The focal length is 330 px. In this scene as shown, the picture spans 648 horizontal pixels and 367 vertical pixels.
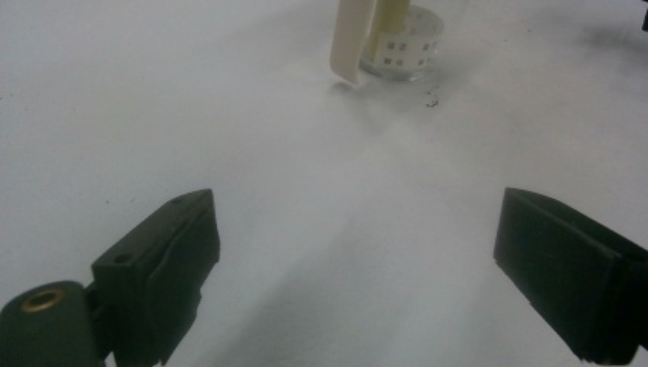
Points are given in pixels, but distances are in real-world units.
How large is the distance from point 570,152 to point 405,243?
152mm

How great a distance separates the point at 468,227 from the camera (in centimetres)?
17.8

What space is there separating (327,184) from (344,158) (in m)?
0.023

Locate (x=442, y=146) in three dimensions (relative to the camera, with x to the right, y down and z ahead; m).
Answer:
(0.077, -0.025, 0.217)

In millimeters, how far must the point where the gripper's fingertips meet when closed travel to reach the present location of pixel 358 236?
57

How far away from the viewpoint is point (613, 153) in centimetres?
23.2

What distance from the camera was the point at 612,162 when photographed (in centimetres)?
22.5

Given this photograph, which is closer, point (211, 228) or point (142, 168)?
point (211, 228)

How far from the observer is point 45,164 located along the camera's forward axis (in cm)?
17.4

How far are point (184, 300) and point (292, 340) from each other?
0.071 metres

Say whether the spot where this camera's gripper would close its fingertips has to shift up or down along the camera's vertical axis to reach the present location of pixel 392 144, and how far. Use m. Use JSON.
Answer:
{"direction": "up", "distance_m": 0.033}

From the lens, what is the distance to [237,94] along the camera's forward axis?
0.750ft

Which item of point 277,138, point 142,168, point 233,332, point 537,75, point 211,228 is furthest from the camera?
point 537,75

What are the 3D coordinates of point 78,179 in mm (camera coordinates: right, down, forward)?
(-127, -2, 170)

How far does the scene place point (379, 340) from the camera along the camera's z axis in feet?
0.446

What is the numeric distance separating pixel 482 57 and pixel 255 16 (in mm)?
210

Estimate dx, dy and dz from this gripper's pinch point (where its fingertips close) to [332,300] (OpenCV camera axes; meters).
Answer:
(-0.006, 0.043, 0.031)

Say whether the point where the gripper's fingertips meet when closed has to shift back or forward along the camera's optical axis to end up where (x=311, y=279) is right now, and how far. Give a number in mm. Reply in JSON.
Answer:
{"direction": "forward", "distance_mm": 37}

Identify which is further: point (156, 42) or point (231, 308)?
point (156, 42)

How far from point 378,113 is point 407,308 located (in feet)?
0.441

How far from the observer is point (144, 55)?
0.804 feet

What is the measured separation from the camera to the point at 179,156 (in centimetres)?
18.8

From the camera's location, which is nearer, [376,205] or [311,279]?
[311,279]

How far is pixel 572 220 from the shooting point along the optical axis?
0.064 m

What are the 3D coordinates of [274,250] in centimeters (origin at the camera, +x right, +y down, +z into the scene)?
(-2.4, 3.1, 15.7)

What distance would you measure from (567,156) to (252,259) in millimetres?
218

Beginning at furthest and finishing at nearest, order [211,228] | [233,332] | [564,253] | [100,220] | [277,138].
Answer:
[277,138], [100,220], [233,332], [211,228], [564,253]
